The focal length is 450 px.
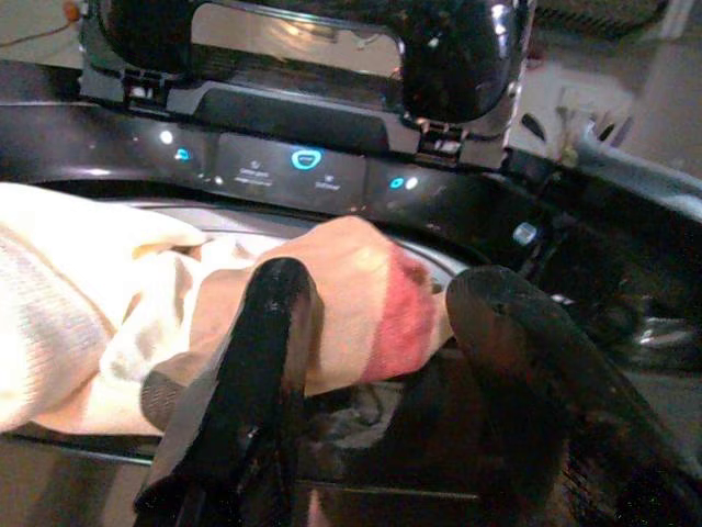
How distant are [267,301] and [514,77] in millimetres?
425

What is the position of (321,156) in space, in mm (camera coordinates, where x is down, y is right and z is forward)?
(-104, -30, 456)

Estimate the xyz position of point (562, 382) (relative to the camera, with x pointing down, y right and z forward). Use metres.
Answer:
(0.018, 0.030, 0.063)

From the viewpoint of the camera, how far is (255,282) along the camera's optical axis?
0.273ft

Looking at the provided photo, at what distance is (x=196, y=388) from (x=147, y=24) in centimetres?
46.2

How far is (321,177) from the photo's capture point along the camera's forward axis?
46.2 cm

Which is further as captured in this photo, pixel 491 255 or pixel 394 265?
pixel 491 255

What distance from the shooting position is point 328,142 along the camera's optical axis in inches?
17.83

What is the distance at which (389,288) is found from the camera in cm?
10.8

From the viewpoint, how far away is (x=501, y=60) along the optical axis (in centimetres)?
41.2

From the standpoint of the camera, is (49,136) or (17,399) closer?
(17,399)

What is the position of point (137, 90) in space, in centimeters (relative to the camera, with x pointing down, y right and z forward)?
(-16.5, -21.0, 43.5)

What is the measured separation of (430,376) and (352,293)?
28 millimetres

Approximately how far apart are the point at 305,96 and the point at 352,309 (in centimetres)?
38.3

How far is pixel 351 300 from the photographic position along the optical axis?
10.3 centimetres

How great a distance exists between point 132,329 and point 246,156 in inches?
14.42

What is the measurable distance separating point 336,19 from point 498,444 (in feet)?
1.403

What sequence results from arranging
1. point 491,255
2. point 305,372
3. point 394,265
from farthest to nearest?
1. point 491,255
2. point 394,265
3. point 305,372

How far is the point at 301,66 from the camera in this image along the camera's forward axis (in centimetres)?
43.4

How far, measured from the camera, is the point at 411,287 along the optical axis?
108 millimetres

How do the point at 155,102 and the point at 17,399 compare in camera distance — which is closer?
the point at 17,399

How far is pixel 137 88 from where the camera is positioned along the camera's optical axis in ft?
1.427

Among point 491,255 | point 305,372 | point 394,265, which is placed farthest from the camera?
point 491,255
